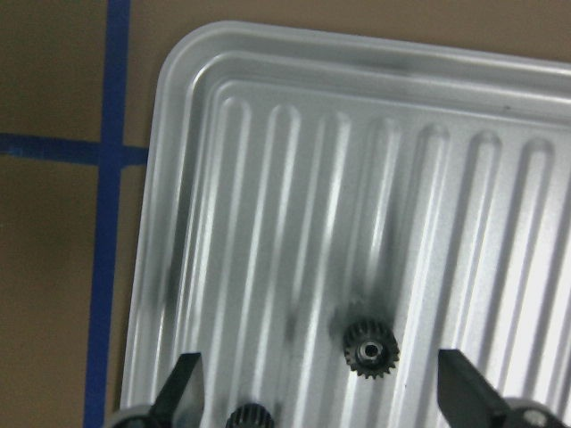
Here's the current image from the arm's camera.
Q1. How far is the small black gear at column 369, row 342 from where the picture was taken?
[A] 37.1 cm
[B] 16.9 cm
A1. B

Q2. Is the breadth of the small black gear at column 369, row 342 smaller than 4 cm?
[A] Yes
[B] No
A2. A

